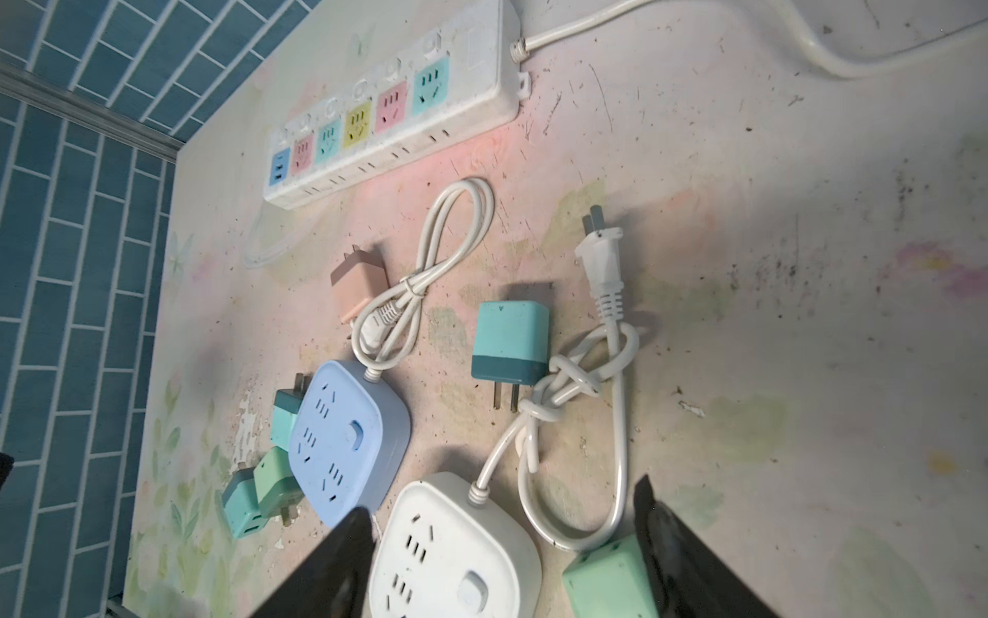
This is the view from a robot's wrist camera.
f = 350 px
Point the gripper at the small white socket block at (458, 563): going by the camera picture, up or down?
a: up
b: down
b

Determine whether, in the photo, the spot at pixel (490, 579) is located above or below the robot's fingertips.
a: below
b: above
a

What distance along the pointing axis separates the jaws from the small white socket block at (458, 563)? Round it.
6 centimeters

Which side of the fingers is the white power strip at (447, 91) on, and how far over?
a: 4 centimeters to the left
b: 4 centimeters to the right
a

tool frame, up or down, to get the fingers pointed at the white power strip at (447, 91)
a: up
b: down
a

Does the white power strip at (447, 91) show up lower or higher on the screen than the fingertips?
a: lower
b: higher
b

